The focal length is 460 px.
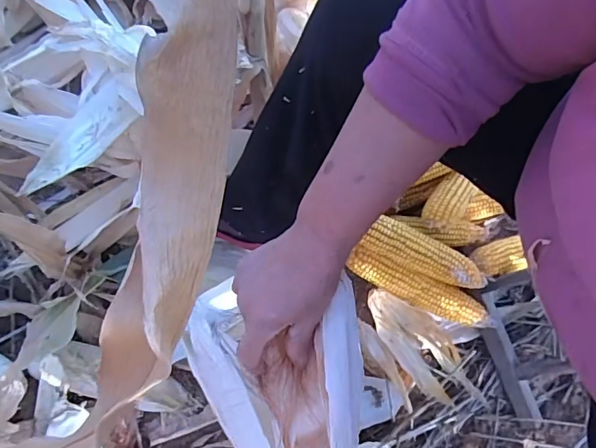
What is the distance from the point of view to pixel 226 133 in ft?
0.716

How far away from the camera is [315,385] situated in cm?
39.0

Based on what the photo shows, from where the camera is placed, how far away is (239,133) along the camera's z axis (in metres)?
0.695

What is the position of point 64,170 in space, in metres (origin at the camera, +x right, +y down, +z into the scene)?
(-0.309, -0.071, 0.605)

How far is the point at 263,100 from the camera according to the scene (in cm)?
64.6

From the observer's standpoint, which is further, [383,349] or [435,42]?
[383,349]

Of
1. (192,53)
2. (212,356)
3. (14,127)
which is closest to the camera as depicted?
(192,53)

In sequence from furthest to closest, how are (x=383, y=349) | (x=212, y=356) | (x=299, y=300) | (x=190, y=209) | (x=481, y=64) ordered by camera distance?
(x=383, y=349), (x=212, y=356), (x=299, y=300), (x=481, y=64), (x=190, y=209)

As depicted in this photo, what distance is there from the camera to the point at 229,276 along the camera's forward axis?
27.90 inches

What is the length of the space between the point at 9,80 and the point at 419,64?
609 mm

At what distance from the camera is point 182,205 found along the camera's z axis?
0.229m

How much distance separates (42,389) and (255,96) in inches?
20.33

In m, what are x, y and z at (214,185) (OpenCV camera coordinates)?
(-0.042, -0.020, 0.230)

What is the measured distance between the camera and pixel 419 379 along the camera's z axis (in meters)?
0.645

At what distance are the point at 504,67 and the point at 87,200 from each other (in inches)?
22.89

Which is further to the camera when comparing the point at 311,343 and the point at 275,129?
the point at 275,129

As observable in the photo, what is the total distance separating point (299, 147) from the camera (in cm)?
51.5

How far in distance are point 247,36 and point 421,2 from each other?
0.869 feet

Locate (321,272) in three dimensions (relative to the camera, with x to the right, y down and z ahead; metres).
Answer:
(0.019, 0.039, 0.366)

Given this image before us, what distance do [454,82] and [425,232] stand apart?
1.426 ft

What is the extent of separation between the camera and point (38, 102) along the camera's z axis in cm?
68.1

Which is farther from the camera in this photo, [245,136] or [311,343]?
[245,136]

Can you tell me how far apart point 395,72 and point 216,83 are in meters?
0.179
